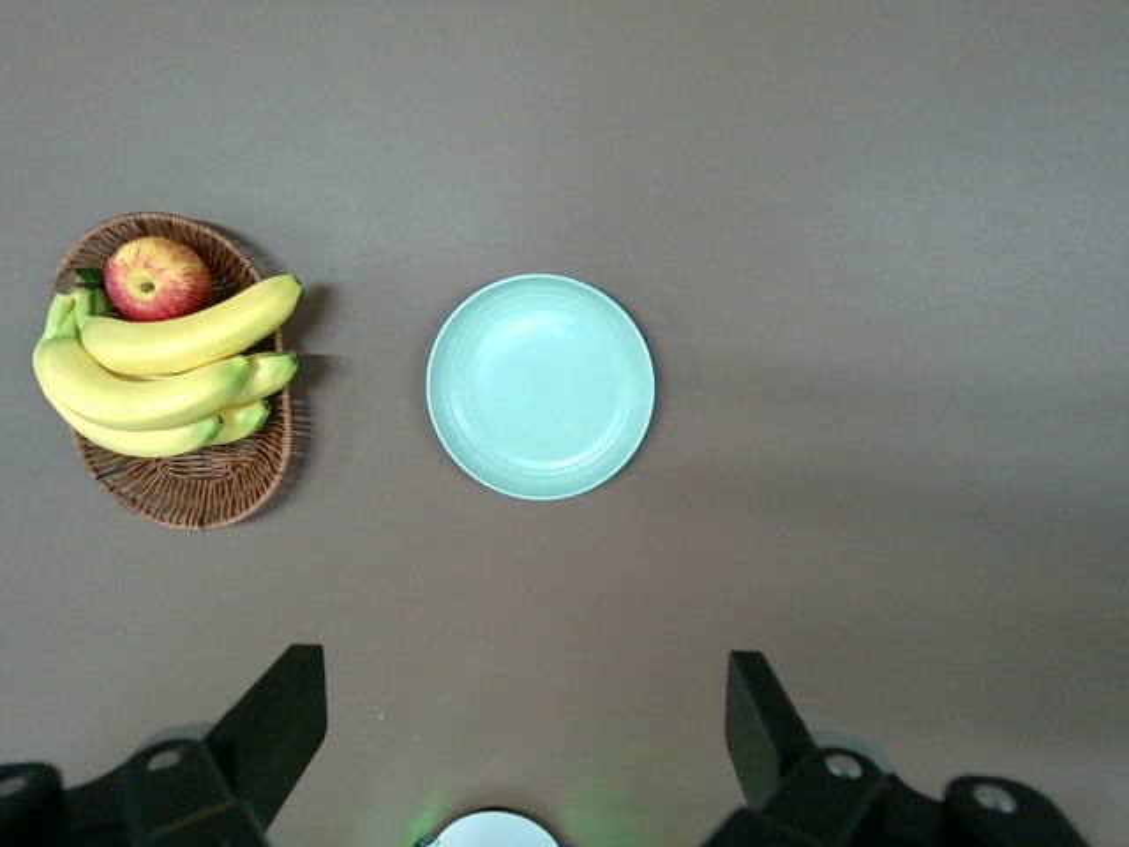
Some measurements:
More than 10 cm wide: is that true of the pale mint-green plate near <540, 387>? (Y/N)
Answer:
Y
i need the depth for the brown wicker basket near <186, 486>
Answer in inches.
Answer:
25.1 in
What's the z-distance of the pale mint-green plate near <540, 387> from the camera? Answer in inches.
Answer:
24.3 in
